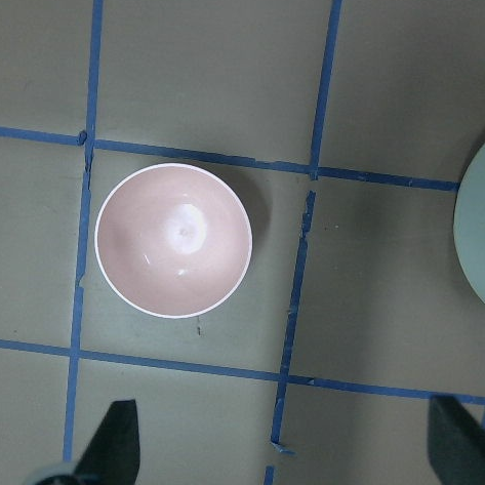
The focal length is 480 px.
If the end effector travels 70 centimetres straight along where it's pointed, does it stop short of the pink bowl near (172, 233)? Return a boolean.
Answer: False
Is my end effector aligned on the pink bowl inside 4 centimetres? Return a boolean.
Answer: False
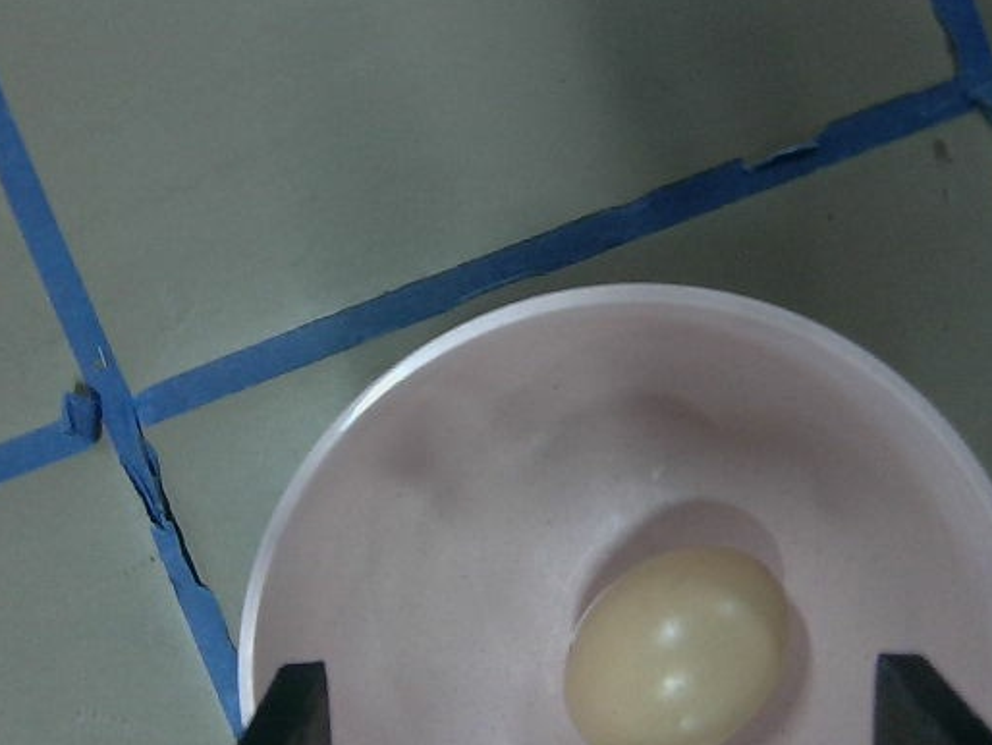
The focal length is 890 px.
If the end effector travels 7 centimetres straight along where it's pointed, does it stop short of the egg? Return a boolean.
Answer: False
Is my end effector aligned on the pink bowl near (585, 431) inside 2 centimetres? Return a boolean.
Answer: False
